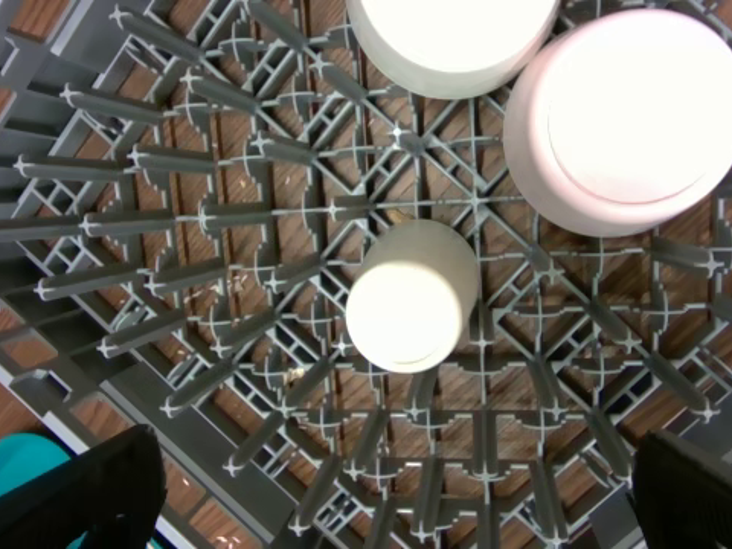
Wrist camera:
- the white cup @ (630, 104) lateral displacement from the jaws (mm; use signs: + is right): +105
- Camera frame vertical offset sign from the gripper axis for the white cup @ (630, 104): up
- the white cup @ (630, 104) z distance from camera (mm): 224
